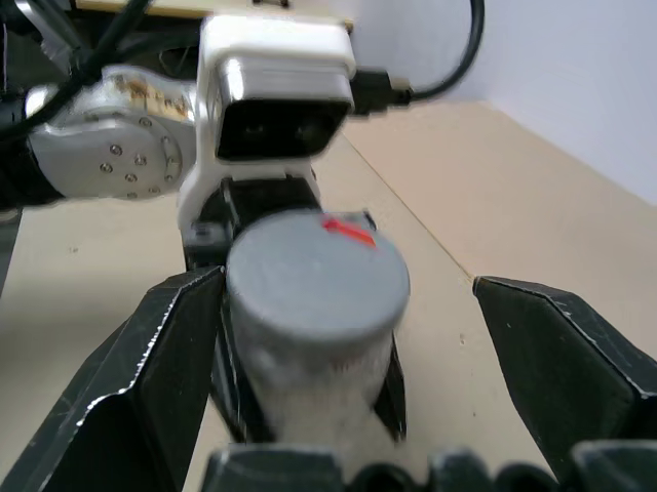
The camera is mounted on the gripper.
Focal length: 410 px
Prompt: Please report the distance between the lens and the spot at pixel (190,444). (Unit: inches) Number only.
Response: 2.9

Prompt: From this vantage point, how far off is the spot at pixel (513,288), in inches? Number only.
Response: 3.5

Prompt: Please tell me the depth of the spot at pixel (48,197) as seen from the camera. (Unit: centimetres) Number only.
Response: 20.8

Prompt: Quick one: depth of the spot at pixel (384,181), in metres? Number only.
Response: 0.543

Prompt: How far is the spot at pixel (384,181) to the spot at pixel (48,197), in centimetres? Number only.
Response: 40.8

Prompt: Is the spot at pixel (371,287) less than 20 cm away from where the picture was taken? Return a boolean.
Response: True

